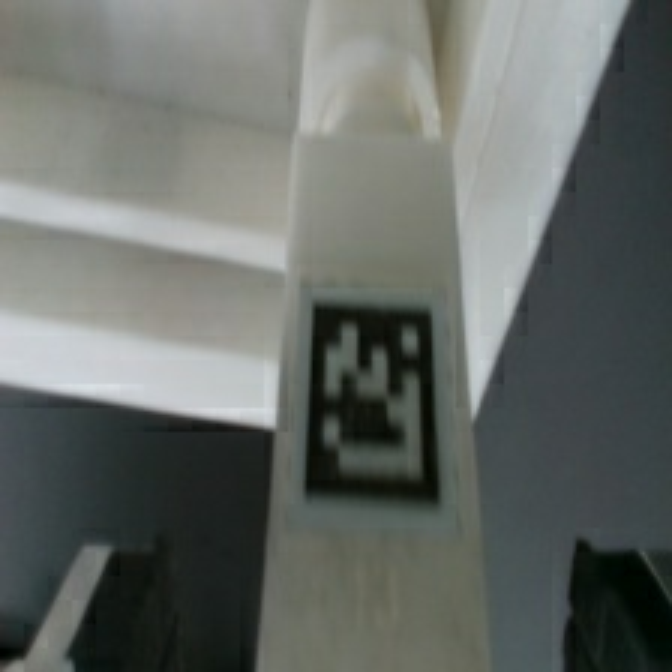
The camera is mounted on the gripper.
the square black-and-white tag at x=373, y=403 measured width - 2.4 cm
